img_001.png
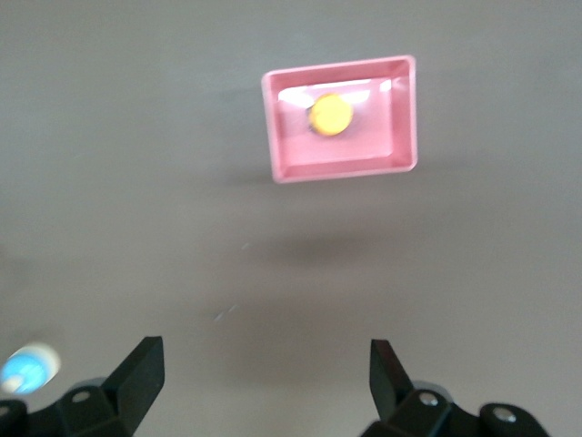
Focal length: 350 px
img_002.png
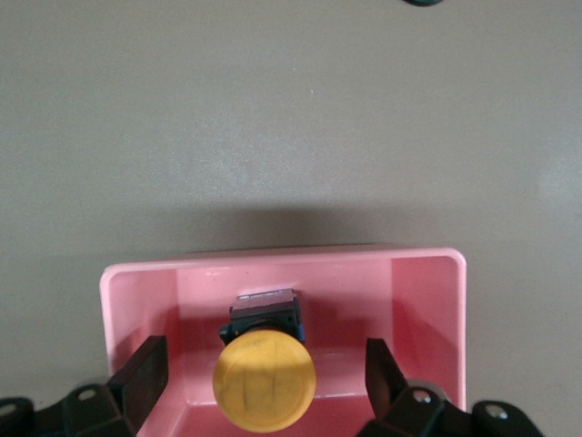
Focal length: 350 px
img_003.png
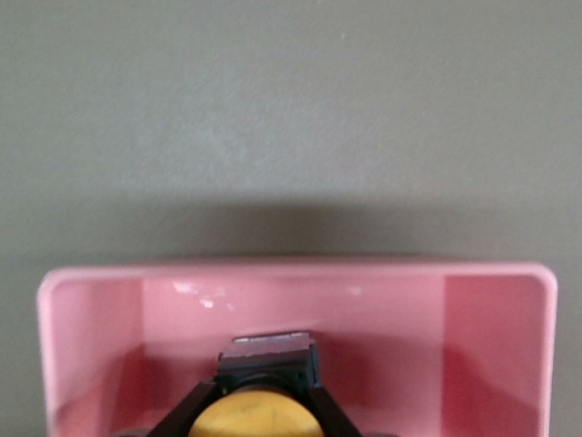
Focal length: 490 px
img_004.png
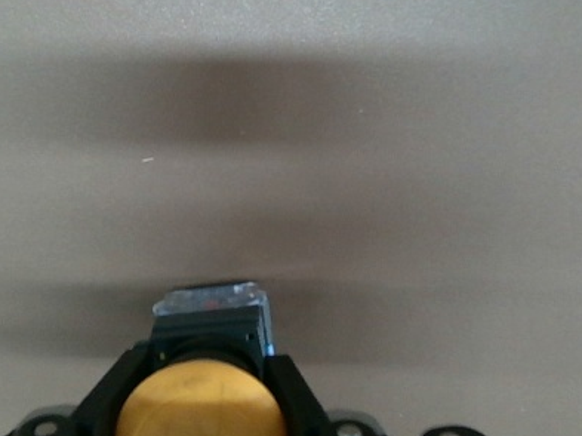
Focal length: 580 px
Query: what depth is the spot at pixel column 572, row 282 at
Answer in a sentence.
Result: It's 21.0 centimeters away.
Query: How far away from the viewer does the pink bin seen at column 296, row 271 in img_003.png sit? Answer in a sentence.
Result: That's 16.0 centimeters.
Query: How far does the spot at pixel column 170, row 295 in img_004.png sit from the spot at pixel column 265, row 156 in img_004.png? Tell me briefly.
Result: Best guess: 5.8 centimeters.
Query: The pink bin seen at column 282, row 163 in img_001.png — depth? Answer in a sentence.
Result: I'd estimate 40.8 centimeters.
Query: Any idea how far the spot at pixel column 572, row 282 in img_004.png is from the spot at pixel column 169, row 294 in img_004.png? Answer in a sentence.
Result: The distance is about 14.1 centimeters.
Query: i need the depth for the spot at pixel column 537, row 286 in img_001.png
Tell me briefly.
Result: Roughly 46.0 centimeters.
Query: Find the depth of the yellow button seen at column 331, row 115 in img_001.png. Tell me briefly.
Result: Somewhere near 33.6 centimeters.
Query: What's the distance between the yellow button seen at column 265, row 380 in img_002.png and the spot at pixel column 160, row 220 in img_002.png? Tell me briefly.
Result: 11.8 centimeters
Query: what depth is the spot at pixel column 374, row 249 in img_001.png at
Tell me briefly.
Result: Looks like 45.6 centimeters.
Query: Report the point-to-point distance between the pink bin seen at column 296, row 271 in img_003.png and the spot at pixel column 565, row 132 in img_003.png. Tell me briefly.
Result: Roughly 13.7 centimeters in a straight line.
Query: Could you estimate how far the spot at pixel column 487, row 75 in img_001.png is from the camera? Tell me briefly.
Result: Estimated at 39.8 centimeters.
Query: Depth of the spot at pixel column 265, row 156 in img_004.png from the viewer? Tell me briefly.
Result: 19.1 centimeters or so.
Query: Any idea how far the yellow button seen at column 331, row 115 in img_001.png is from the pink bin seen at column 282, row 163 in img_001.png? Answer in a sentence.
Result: I'd say 9.4 centimeters.
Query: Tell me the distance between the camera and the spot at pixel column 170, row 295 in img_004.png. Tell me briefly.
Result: Maybe 19.8 centimeters.
